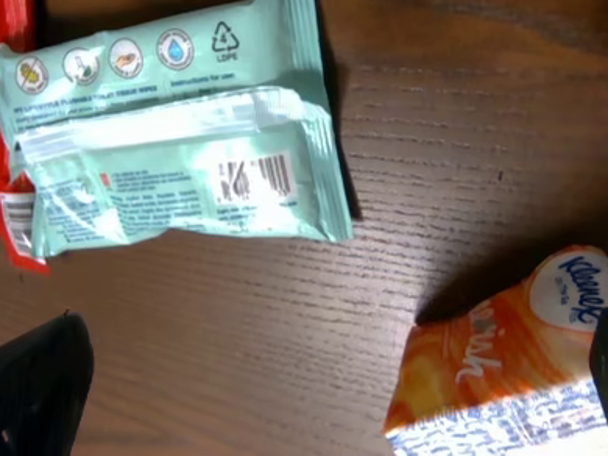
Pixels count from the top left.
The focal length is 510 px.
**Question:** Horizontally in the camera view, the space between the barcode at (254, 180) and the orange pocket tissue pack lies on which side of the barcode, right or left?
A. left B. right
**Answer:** B

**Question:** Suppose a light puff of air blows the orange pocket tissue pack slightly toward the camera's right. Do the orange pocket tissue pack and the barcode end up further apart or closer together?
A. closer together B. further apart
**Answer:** B

